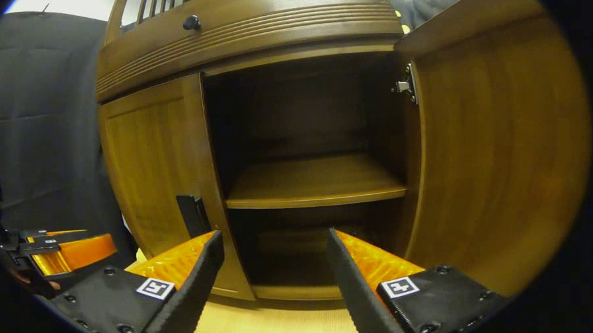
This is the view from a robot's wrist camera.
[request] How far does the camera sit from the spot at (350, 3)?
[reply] 19.0cm.
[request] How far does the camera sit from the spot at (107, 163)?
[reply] 30.5cm.
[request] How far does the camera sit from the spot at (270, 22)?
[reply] 21.0cm.
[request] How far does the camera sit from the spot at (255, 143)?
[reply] 60.5cm.
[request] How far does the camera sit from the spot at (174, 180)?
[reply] 29.4cm.
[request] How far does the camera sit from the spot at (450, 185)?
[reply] 17.0cm.
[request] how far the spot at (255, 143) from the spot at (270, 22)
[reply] 42.7cm.
